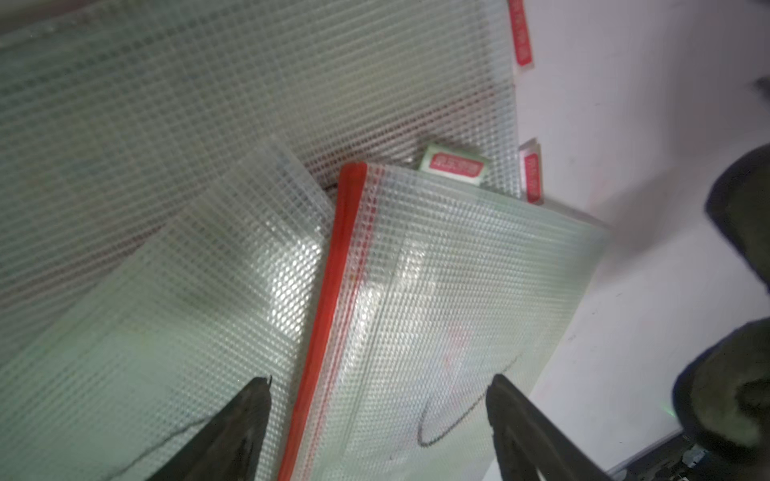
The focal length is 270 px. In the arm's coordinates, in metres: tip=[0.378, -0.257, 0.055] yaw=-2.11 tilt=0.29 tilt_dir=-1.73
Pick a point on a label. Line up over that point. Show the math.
Label: at (456, 167)
Spot straight below the gripper: (357, 310)
Offset right in the image ≈ 0.045 m
Offset up in the image ≈ 0.067 m
Image right, in the arm's axes = (cos(yaw), sin(yaw)) = (cos(-2.11), sin(-2.11)) = (-0.513, -0.858)
Image up, in the arm's axes = (-sin(yaw), cos(yaw)) = (0.858, -0.513)
Move = offset right * image right + offset up * image up = 0.045 * (-0.513, -0.858) + 0.067 * (0.858, -0.513) = (0.034, -0.073) m
Goal = tip + move = (0.378, -0.257) + (0.034, -0.073) = (0.412, -0.330) m
Length of the move = sqrt(0.034^2 + (-0.073)^2) = 0.081 m
Lined up to begin with (within 0.02 m)? 0.081 >= 0.02, so no
